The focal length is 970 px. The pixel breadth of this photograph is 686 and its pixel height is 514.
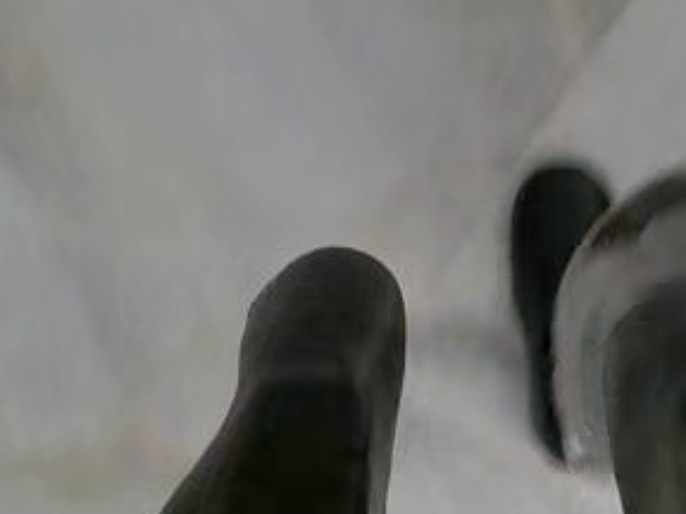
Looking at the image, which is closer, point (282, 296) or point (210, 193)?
point (282, 296)

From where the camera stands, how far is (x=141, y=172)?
25.89 inches

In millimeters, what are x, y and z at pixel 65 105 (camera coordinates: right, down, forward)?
(-180, -99, 660)

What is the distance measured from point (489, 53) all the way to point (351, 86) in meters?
0.091

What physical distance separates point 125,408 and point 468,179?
0.919 feet

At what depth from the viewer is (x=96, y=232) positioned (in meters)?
0.667

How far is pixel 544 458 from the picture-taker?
0.636 m

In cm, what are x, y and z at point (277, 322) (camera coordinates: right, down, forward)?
(-0.6, 0.6, 9.0)

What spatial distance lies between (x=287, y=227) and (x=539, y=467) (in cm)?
23.1

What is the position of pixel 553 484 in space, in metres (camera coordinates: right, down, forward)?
(0.140, 0.151, 0.637)

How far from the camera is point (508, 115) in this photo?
0.618 meters

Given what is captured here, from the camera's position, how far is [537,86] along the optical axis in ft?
2.013

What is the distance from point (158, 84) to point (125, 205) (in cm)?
8.3

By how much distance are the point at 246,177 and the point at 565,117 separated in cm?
21.0

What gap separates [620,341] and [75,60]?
0.610m

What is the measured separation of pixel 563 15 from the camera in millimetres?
608

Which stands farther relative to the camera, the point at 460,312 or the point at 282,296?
the point at 460,312

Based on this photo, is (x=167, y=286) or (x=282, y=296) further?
(x=167, y=286)

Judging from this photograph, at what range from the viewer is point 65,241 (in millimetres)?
670

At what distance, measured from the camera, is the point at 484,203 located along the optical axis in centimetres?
62.5

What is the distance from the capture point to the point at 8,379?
2.255 ft
